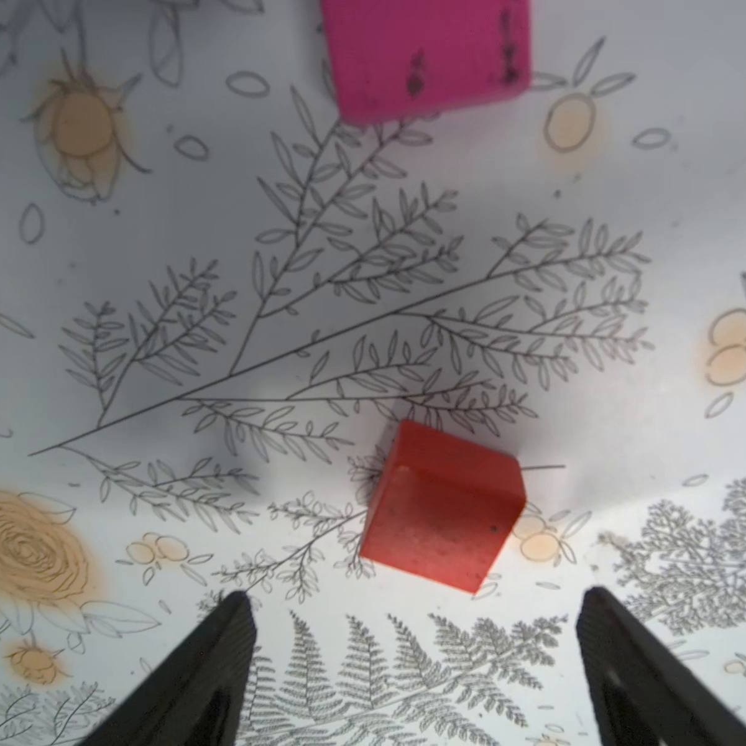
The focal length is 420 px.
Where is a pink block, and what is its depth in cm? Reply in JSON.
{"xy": [419, 55], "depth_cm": 5.8}
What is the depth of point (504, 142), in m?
0.07
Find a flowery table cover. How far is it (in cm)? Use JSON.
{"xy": [664, 273], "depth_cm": 8.2}
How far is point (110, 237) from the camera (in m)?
0.09
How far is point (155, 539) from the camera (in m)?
0.12
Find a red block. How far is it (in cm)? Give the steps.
Position in the image: (449, 498)
Edges: (421, 576), (469, 442)
Apparent span = √((469 - 421)² + (576 - 442)²) = 142 px
True span ≈ 3.2 cm
Distance = focal length × true span / apparent span = 420 × 3.2 / 142 = 9.5 cm
